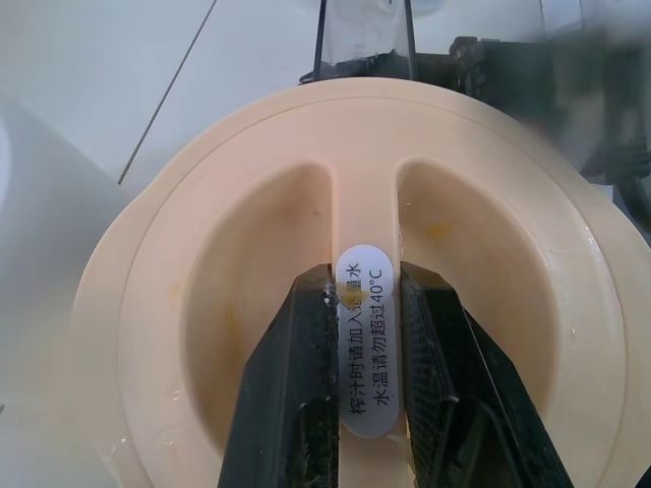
Operator: What is the distance between the camera and the spot at <219, 290>?
Robot: around 4 inches
Operator: What's the distance from my viewpoint to the spot at <151, 390>?
Robot: around 4 inches
Operator: Is the spot at <604, 417> further away from the camera than the spot at <450, 257>? Answer yes or no.
Robot: no
Operator: Please estimate how far the spot at <604, 417> lies from the spot at <450, 257>.
Robot: around 2 inches
